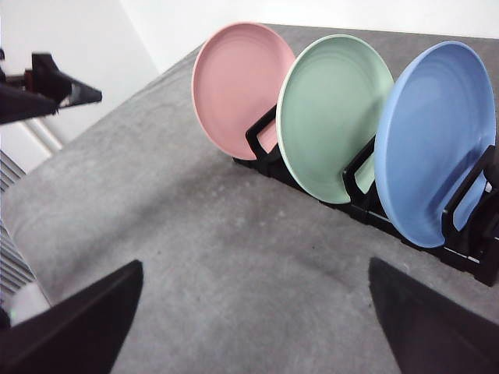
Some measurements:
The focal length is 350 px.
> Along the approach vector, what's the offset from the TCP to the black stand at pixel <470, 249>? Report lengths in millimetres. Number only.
205
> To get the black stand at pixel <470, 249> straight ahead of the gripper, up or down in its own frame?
down
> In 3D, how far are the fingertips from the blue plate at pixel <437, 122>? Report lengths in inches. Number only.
12.9
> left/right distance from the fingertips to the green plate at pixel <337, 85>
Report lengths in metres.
0.101 to the right
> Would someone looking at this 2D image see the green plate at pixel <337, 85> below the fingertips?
no
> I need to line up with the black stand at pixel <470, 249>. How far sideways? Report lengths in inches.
8.5 to the right
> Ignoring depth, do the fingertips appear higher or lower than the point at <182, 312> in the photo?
higher
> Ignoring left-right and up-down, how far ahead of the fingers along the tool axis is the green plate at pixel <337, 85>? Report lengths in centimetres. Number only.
35.0
